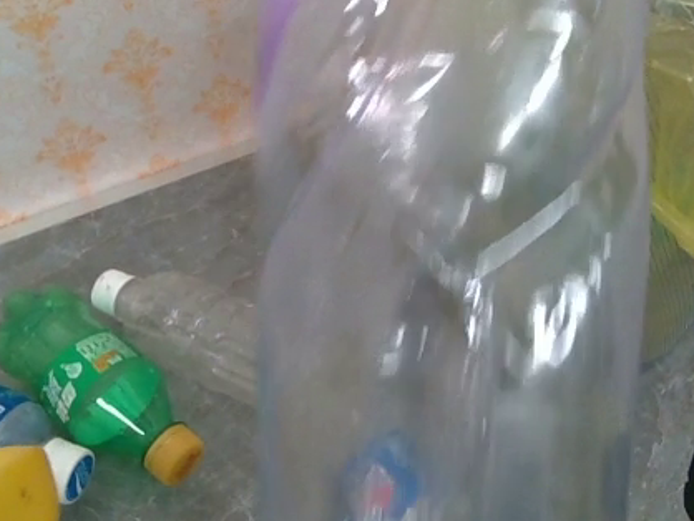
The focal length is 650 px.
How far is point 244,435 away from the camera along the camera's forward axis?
0.42 m

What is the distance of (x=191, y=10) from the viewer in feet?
1.79

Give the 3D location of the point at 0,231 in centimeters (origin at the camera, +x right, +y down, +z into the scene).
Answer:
(-28.5, -2.4, 53.7)

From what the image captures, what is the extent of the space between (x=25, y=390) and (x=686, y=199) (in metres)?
0.41

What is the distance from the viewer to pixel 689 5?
24.6 centimetres

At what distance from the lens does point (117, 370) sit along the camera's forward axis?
378mm

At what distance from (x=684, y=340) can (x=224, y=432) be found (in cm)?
34.6

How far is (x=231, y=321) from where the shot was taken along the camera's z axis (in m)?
0.41

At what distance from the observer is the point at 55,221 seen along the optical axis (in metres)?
0.55

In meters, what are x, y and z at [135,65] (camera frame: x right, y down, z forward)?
(-0.178, -0.164, 0.545)

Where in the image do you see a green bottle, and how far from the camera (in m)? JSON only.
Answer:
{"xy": [90, 385], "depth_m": 0.371}

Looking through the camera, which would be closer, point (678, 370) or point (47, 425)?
point (47, 425)

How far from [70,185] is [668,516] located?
523 mm

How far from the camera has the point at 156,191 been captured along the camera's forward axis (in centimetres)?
57.6

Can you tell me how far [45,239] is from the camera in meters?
0.53

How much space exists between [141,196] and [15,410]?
253mm

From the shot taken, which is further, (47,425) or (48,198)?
(48,198)

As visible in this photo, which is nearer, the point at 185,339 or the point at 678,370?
the point at 185,339
